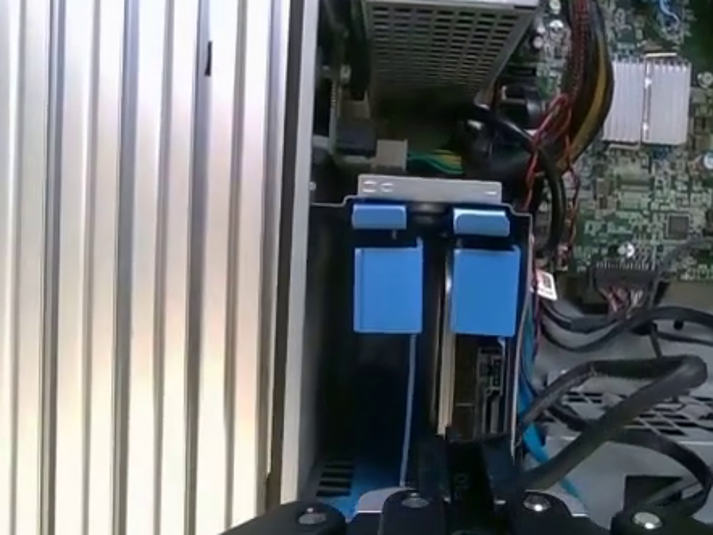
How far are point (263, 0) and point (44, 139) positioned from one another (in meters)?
0.138

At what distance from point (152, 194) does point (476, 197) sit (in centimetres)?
21.7

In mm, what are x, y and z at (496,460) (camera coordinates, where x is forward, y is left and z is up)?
(133, -29, -41)

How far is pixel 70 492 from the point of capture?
356 mm

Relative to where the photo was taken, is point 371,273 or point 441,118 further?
point 441,118

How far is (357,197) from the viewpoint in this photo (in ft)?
0.638

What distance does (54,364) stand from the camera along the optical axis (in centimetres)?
35.5

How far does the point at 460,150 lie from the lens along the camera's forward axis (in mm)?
275

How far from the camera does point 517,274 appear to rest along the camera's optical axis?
0.192m

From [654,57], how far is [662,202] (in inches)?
2.94

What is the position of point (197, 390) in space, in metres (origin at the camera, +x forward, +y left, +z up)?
(0.354, 0.085, -0.067)

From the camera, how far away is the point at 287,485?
18.7 cm

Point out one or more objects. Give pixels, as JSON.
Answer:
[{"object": "thick black disk wire", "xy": [620, 395]}]

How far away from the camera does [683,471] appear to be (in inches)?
9.78

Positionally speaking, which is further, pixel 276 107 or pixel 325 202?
pixel 276 107

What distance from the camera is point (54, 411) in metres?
0.356

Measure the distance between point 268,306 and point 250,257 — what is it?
0.029 metres

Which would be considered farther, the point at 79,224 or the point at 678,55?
the point at 79,224
